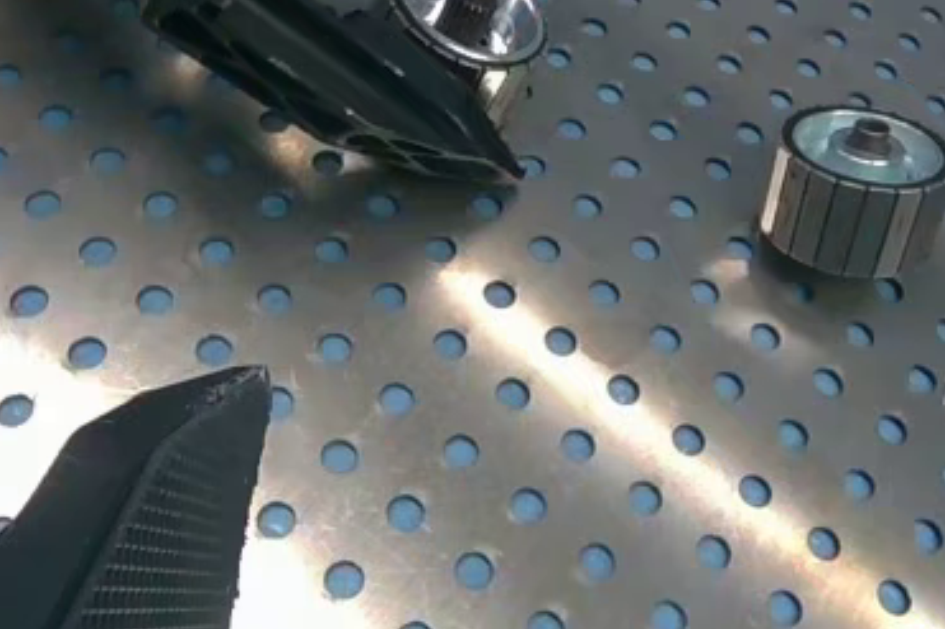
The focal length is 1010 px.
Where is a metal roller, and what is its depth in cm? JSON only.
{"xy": [859, 187], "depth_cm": 20.5}
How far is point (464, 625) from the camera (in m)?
0.174
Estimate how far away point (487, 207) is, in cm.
22.5
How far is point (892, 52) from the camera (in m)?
0.283
